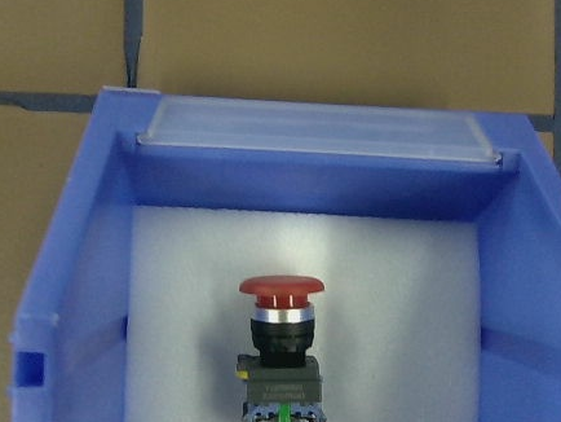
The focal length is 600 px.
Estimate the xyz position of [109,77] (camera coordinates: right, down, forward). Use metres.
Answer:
(-0.092, -0.071, 0.327)

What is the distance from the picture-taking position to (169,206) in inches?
11.56

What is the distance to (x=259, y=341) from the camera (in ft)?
0.865

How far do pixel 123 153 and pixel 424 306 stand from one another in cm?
16.1

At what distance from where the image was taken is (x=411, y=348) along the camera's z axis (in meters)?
0.295

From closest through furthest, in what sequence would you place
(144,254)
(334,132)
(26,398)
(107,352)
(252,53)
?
(26,398) < (107,352) < (334,132) < (144,254) < (252,53)

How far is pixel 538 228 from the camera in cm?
24.6

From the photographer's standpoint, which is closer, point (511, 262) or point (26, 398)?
point (26, 398)

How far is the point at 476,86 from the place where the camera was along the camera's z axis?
339 millimetres

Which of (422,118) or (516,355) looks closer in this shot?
(516,355)

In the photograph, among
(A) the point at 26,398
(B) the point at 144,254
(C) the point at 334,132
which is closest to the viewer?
(A) the point at 26,398

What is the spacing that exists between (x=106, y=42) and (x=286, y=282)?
16.7cm

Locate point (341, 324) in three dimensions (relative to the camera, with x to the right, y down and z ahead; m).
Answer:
(0.030, 0.056, 0.294)

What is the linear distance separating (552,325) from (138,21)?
25.4cm

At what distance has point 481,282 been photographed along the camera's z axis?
11.69 inches

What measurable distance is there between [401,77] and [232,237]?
13.3 cm

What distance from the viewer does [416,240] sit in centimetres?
29.9

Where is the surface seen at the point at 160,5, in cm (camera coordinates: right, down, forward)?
(-6.4, -11.0, 33.1)

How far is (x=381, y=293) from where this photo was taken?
11.67 inches

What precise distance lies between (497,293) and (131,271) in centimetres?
17.4

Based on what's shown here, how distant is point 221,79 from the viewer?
331 millimetres

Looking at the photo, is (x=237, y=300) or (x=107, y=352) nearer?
(x=107, y=352)

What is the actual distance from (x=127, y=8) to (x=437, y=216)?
0.198 metres
